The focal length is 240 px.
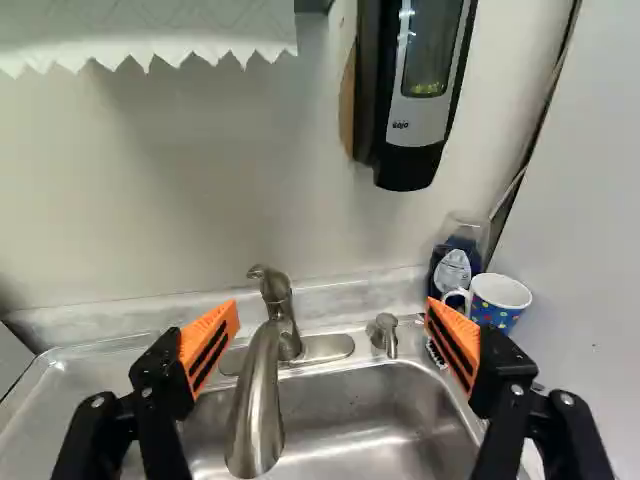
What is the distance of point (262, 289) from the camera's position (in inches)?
14.64

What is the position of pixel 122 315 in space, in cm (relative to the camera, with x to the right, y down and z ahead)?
(-40.5, 12.9, 46.2)

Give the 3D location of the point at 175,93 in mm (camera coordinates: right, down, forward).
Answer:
(-204, -207, 312)

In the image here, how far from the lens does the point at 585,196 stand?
0.302m

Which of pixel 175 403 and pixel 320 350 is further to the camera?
pixel 320 350

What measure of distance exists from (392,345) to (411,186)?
305 millimetres

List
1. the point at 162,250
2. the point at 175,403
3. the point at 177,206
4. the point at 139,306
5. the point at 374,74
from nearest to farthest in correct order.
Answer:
the point at 175,403 < the point at 374,74 < the point at 177,206 < the point at 162,250 < the point at 139,306

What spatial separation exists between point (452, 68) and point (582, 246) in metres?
0.286

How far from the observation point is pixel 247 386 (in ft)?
0.718

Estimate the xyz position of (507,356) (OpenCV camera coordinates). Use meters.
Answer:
(0.085, 0.051, 0.112)

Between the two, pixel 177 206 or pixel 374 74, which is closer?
pixel 374 74

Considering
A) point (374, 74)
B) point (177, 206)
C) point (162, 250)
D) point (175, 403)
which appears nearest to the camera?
point (175, 403)

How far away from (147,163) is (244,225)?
6.49 inches

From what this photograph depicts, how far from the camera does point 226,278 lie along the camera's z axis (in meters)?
0.484

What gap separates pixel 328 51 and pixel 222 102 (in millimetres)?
159

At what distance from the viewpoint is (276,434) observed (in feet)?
0.681

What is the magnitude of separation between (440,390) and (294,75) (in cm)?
54.8

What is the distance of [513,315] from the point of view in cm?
37.6

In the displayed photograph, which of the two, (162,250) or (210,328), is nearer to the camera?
(210,328)

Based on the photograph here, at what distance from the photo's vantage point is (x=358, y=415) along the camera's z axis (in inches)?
19.60

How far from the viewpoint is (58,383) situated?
0.422 metres

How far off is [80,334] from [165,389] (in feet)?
1.858

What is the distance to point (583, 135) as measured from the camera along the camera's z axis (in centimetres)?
29.7
